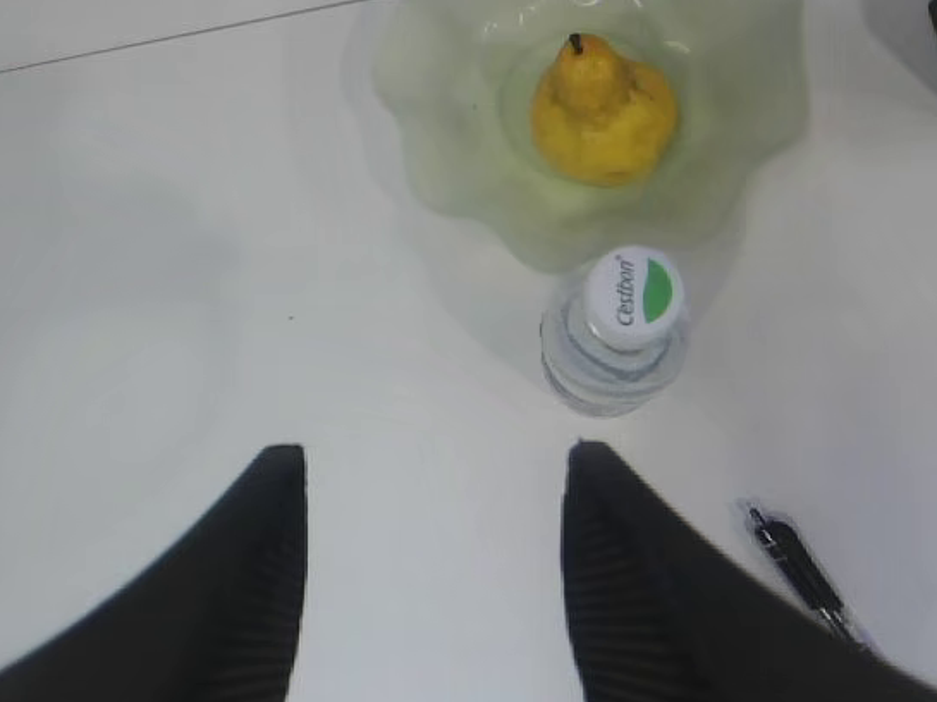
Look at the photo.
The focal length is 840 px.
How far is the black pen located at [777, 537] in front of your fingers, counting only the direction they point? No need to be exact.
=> 24cm from the fingertips.
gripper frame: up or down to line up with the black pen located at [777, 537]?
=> Shift down.
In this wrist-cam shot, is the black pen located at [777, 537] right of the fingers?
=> Yep
